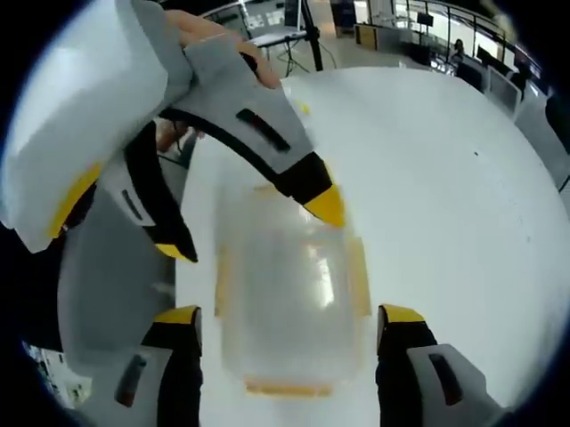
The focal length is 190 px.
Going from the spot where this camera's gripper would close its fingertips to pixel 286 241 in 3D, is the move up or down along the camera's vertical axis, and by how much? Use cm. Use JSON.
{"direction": "up", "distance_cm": 2.8}

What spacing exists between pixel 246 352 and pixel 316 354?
80mm

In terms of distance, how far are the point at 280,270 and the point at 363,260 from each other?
97 millimetres

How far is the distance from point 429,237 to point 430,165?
0.136 meters

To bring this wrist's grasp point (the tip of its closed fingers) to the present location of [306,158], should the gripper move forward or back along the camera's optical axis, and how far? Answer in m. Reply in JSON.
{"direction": "back", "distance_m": 0.048}

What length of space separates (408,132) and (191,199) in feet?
1.398

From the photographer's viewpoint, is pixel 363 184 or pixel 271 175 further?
pixel 363 184

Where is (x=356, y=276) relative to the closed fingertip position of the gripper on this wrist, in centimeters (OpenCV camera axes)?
(6.5, 0.8, 6.5)

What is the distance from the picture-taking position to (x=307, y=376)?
14.9 centimetres

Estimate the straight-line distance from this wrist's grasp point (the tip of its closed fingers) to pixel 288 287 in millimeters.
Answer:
79

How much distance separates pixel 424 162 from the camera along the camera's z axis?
0.243 metres

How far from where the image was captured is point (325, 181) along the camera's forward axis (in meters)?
0.090

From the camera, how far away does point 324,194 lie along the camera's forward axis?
0.316 ft

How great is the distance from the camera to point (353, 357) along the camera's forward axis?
5.92 inches

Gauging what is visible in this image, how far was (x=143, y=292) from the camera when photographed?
7.96 inches

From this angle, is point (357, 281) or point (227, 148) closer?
point (357, 281)

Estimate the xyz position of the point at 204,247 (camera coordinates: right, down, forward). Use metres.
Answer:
(-0.121, 0.041, 0.252)

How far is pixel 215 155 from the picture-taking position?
13.84 inches

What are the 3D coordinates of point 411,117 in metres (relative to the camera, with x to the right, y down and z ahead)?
(0.267, -0.221, 0.302)

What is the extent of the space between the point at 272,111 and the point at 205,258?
9.15 inches

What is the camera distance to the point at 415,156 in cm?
25.2

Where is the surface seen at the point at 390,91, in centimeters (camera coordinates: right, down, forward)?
(27.9, -35.0, 36.9)

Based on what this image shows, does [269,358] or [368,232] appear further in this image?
[368,232]

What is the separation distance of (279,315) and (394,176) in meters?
0.244

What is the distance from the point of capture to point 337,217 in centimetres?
11.1

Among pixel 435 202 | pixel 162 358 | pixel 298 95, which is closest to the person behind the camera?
pixel 162 358

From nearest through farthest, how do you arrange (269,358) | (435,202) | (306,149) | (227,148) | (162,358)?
(162,358) → (306,149) → (269,358) → (435,202) → (227,148)
